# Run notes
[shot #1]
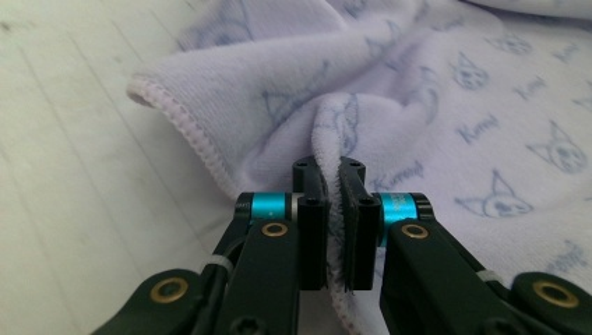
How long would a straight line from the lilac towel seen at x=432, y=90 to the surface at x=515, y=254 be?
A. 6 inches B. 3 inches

B.

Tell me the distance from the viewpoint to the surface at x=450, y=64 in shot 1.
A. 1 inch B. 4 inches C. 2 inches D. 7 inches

D.

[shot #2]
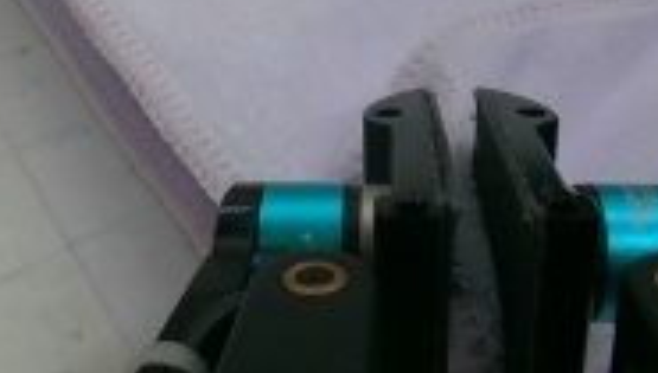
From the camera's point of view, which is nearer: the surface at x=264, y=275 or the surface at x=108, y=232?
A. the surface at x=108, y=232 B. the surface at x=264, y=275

B.

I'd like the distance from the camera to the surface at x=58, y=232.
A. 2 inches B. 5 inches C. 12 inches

B.

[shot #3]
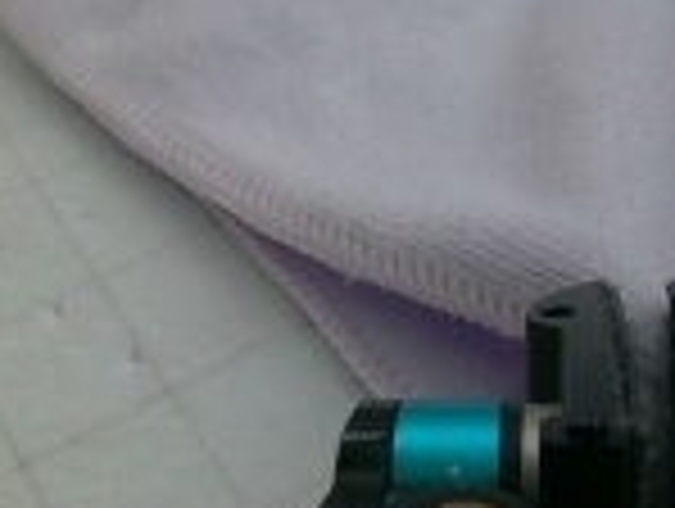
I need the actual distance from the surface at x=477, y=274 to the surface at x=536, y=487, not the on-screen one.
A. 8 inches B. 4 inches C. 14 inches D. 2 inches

D.

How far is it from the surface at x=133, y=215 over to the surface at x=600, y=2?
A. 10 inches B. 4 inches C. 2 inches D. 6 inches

B.

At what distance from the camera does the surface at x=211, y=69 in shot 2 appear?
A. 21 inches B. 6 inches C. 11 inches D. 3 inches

B.

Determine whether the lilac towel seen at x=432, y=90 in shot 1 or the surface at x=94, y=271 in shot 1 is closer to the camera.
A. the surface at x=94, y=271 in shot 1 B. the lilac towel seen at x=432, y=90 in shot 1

A.

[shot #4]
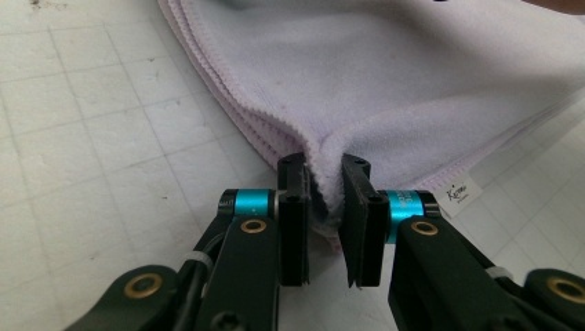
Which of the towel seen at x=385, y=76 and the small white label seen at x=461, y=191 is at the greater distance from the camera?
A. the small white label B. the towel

B.

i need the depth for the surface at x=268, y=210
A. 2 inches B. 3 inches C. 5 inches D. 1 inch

B.

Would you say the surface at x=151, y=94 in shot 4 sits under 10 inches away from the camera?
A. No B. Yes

B.

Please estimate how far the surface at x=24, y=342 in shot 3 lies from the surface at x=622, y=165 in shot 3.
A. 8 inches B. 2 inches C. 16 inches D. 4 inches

D.

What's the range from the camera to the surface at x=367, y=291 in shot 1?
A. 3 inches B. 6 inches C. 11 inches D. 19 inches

A.

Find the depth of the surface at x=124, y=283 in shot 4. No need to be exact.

2 inches

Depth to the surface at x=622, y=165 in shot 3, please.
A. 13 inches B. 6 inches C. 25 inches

B.

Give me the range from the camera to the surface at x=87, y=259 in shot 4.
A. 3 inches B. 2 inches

A.

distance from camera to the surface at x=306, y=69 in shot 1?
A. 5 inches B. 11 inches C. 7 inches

A.

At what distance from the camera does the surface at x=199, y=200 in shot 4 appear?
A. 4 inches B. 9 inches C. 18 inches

A.

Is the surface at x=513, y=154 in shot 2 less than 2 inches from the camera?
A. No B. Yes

A.

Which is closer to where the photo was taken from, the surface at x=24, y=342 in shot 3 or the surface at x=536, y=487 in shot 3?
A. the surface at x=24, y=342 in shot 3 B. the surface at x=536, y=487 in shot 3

B.

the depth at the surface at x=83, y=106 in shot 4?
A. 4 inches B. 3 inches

A.

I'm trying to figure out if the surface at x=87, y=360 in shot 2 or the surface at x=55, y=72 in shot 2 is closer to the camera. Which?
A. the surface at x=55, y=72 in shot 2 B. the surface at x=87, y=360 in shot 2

B.

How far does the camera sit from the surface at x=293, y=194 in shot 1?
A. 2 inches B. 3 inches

B.

